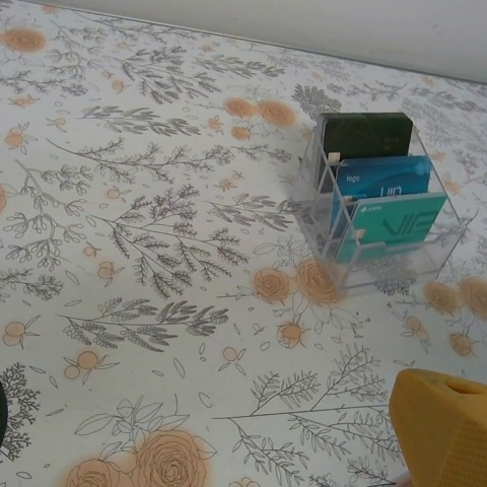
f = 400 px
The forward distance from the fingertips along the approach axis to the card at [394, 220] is 8.4 in.
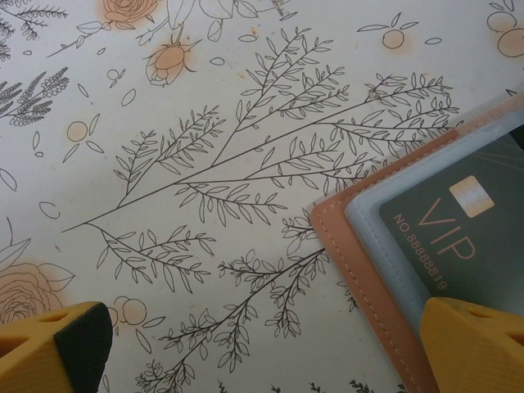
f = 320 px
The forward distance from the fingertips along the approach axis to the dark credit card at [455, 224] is 0.6 in.
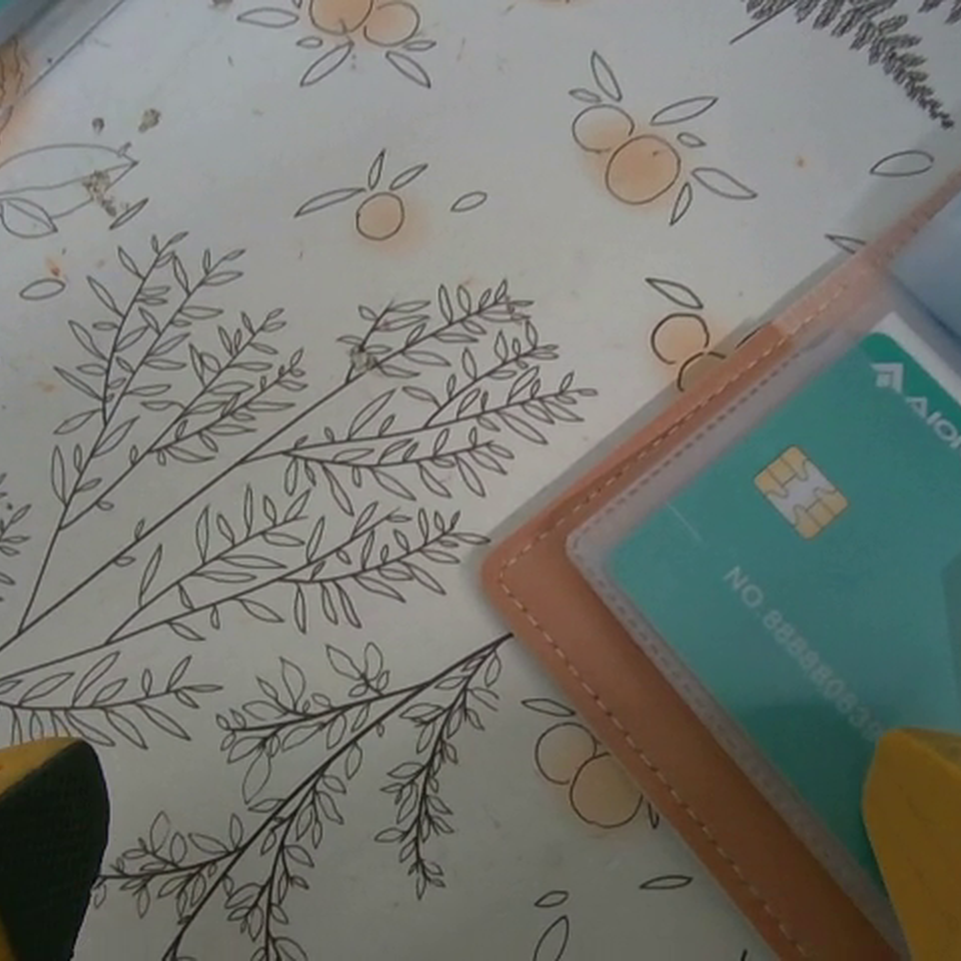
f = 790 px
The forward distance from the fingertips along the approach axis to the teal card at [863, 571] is 0.8 in.
